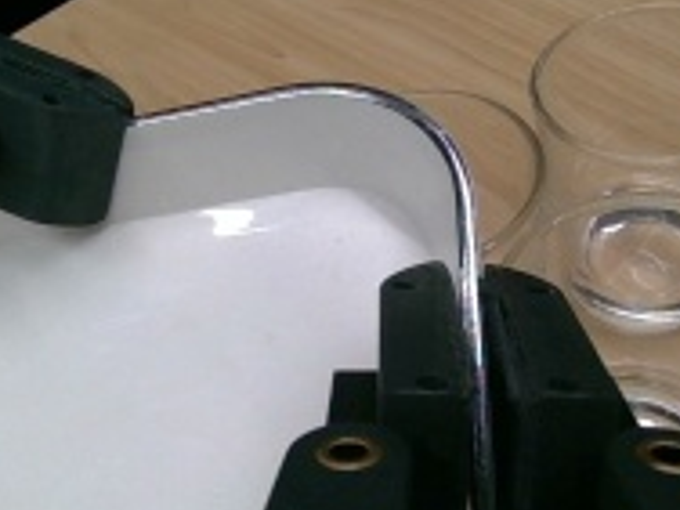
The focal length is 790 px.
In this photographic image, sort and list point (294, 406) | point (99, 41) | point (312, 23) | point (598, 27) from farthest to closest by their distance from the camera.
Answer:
point (99, 41), point (312, 23), point (598, 27), point (294, 406)

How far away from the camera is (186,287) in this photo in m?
0.153

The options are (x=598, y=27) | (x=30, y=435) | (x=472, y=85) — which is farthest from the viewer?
(x=472, y=85)

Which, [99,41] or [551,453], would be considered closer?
[551,453]

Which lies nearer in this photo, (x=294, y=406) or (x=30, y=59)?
(x=294, y=406)

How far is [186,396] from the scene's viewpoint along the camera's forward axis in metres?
0.142

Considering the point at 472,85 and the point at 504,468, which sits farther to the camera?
the point at 472,85

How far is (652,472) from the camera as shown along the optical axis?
0.064m

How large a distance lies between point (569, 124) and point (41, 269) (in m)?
0.167

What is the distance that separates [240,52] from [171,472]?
1.109ft

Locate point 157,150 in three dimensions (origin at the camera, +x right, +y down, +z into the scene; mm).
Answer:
(-33, -19, 146)

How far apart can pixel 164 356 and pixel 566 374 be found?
0.092 m

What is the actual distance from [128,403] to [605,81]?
0.186 meters

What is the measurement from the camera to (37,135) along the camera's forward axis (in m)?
0.141

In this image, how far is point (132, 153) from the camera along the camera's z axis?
14.7 cm

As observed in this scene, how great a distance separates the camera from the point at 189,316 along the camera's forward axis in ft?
0.492

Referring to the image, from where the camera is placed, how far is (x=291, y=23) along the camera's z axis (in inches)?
17.60

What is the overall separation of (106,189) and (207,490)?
5.8 cm

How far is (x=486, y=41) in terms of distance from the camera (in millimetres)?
393

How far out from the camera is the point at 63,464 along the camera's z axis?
0.472ft

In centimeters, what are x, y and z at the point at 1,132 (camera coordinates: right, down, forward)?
(-5.8, -2.1, 14.2)

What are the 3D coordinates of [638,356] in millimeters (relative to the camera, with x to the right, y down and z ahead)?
(94, 32, 239)

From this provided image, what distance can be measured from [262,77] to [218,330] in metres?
0.292
